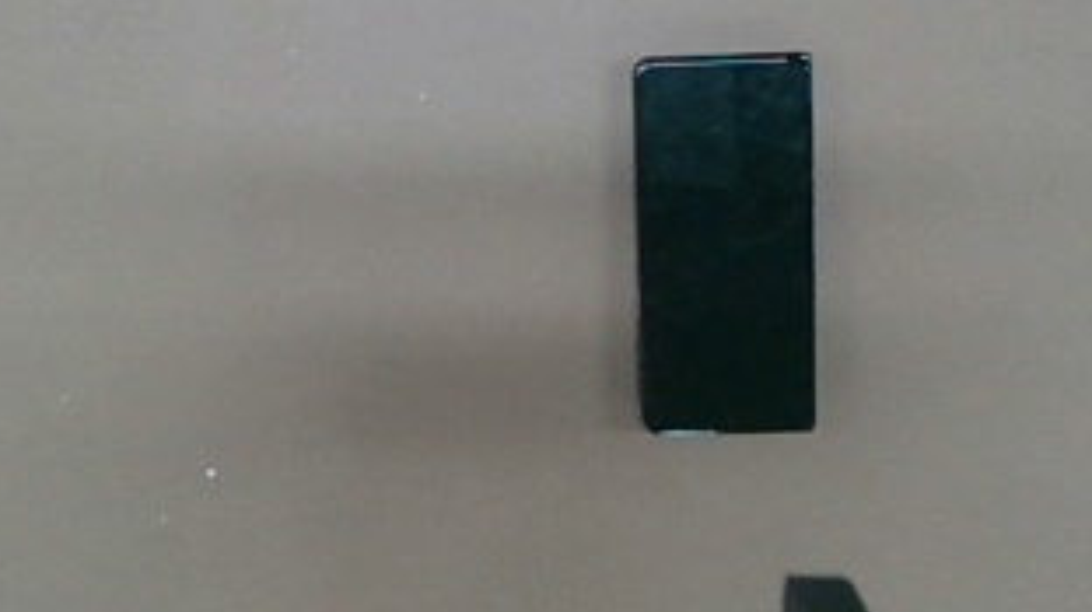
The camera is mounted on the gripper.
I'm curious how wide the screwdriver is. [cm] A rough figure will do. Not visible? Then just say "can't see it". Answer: can't see it
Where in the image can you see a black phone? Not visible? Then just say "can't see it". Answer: (x=726, y=239)
